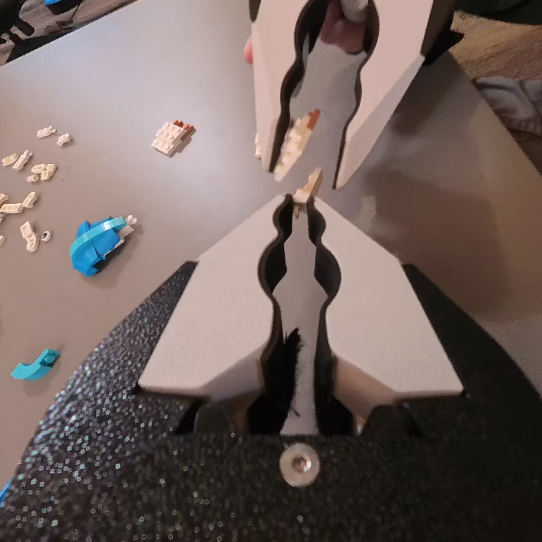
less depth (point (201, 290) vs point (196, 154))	Point (201, 290)
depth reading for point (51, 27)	98.0 inches
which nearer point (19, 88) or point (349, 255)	Point (349, 255)
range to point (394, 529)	1.8 inches
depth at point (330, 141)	8.4 inches
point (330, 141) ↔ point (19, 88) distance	18.0 inches
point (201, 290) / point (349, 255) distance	1.7 inches
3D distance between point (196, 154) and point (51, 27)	129.8 inches
